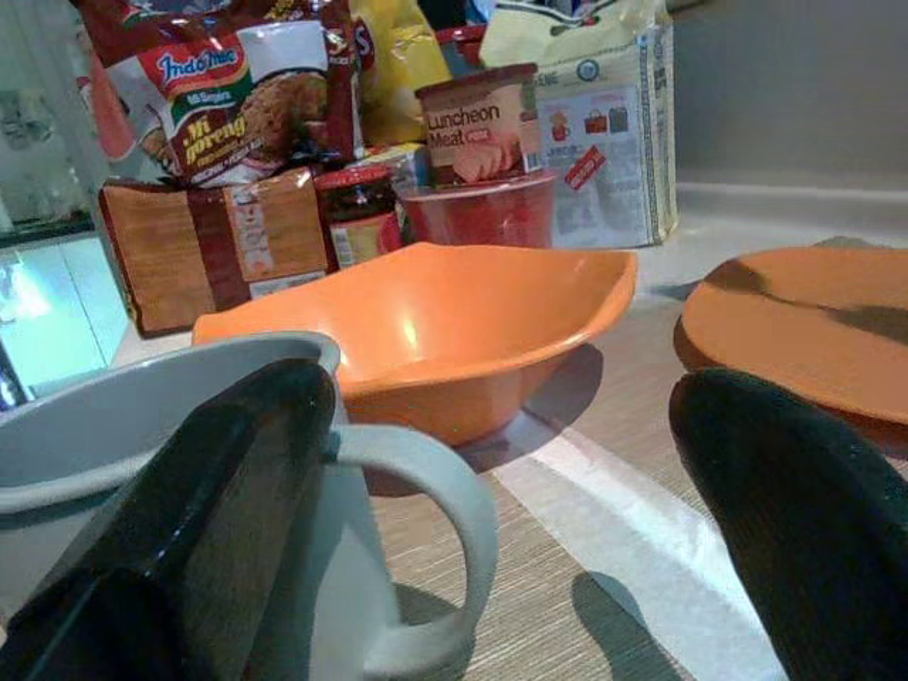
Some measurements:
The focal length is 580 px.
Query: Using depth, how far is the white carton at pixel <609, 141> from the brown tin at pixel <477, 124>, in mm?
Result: 129 millimeters
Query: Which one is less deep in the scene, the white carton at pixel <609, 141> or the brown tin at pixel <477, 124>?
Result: the brown tin
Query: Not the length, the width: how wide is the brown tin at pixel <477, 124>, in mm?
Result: 86 millimeters
